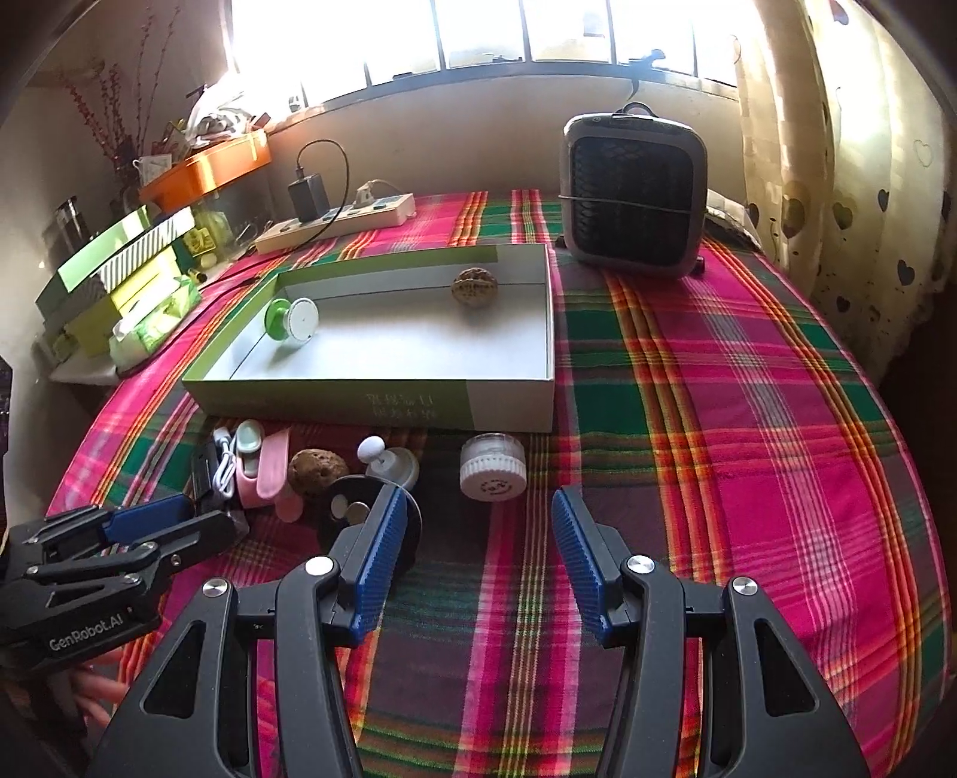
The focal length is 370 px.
Question: Panning a tight window horizontally from the heater toward the power strip: is that a pan to the right or left?
Answer: left

Question: Which direction, right or left in the image, do you nudge the power strip to move it nearer the heater?
Answer: right

Question: If the power strip and the heater were towed in a line straight toward the camera, would the power strip be in front?
Answer: no

